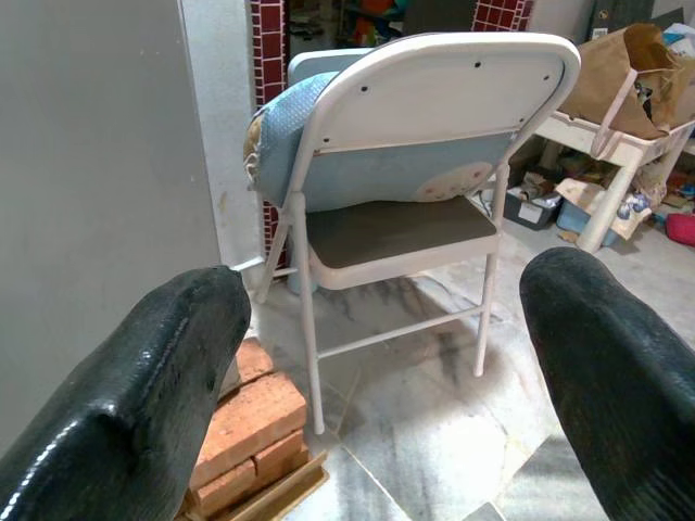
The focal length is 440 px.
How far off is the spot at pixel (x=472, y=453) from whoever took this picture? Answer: ~88 cm
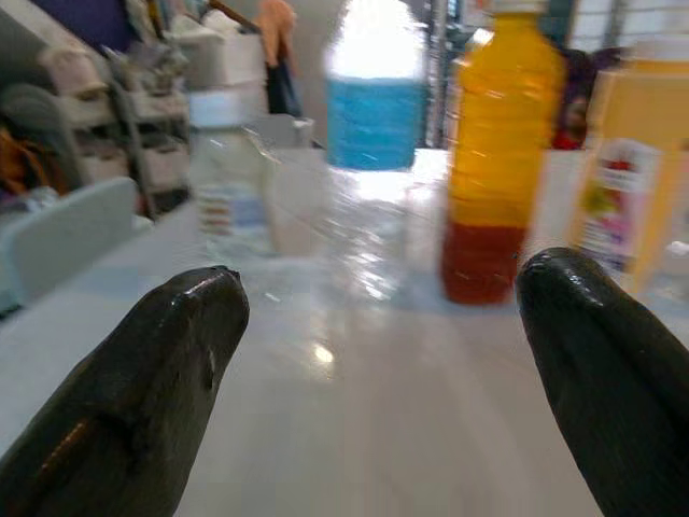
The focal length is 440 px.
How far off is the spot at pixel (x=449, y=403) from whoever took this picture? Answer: ~23 cm
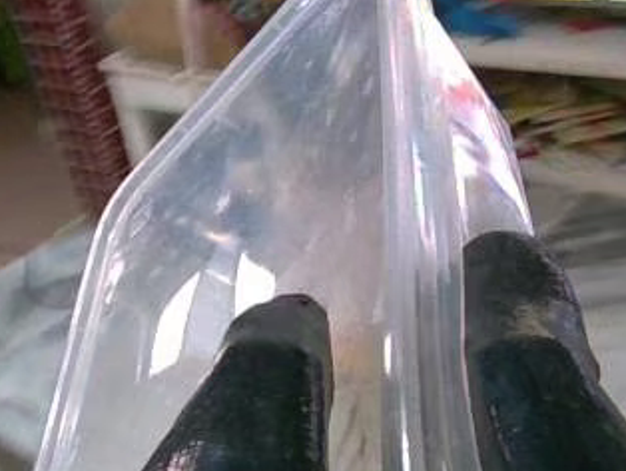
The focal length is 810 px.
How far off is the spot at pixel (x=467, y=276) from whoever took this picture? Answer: ~9 cm
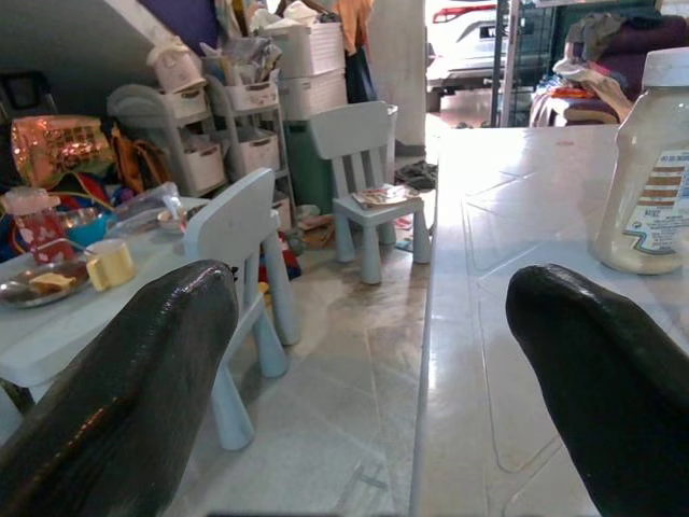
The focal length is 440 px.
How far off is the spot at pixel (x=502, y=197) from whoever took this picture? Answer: ~47 cm
